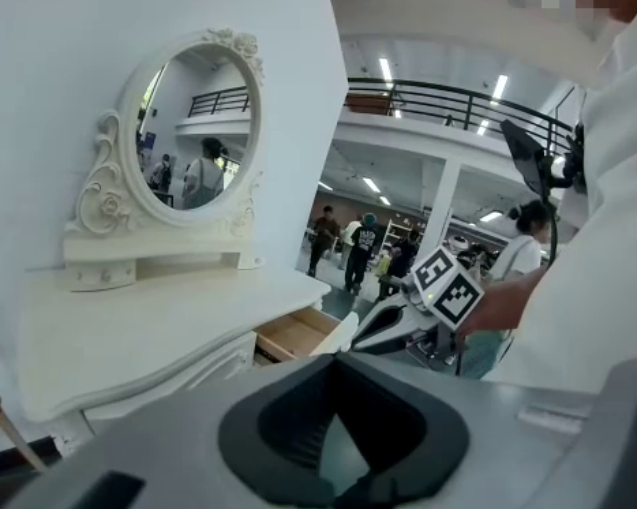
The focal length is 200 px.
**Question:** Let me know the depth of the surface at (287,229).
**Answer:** about 1278 millimeters

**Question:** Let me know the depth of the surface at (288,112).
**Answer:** about 921 millimeters

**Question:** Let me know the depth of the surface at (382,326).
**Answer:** about 300 millimeters

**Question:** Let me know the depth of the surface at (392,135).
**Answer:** about 3292 millimeters

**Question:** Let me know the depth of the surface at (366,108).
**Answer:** about 3601 millimeters

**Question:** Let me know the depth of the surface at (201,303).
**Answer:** about 508 millimeters

